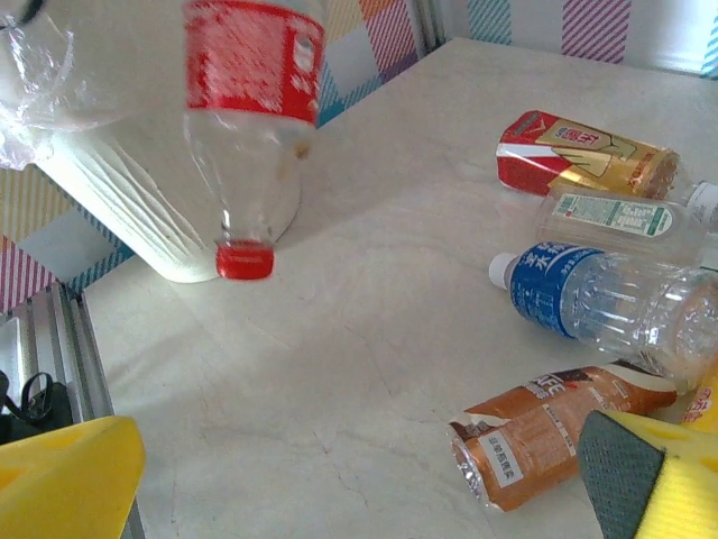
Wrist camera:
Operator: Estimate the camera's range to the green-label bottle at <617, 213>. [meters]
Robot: 0.324 meters.
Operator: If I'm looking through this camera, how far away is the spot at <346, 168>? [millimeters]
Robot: 582 millimeters.
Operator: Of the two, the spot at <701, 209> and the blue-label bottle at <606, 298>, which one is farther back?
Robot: The spot at <701, 209>.
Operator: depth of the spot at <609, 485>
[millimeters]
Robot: 83 millimeters.
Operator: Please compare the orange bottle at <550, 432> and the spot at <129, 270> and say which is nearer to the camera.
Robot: The orange bottle at <550, 432>.
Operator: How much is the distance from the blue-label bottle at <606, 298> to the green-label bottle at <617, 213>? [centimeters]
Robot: 8.8 centimeters.
